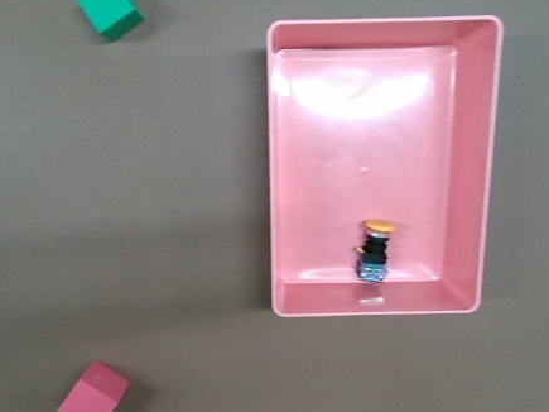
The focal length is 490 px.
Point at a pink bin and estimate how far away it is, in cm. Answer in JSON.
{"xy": [383, 105], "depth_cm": 60.8}
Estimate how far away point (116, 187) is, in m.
0.637
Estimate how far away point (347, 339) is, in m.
0.686
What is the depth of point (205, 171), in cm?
63.1
